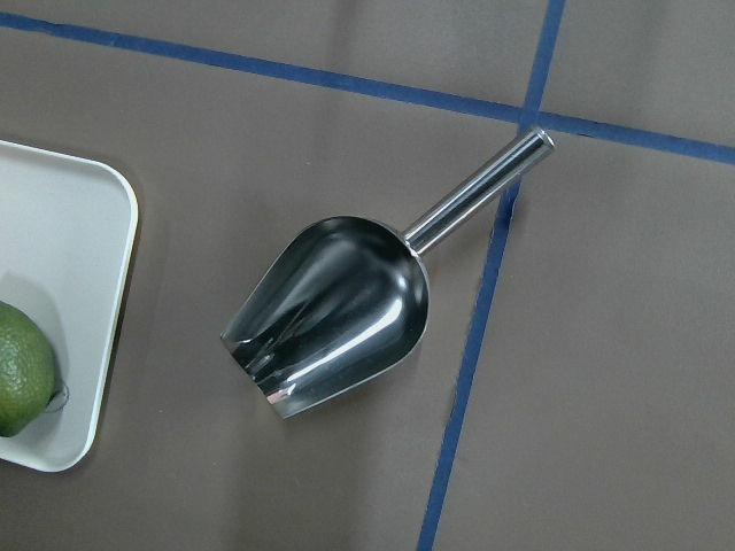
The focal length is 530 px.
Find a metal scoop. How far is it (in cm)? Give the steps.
Position in the image: (338, 310)
Edges: (250, 376), (548, 138)
Size in the image = √((548 − 250)² + (376 − 138)²) = 381 px
Physical size ≈ 23.6 cm
Distance = focal length × physical size ÷ size in the image = 530 × 23.6 ÷ 381 = 32.8 cm
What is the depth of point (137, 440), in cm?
38.1
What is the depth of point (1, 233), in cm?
38.4
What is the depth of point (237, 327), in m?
0.34
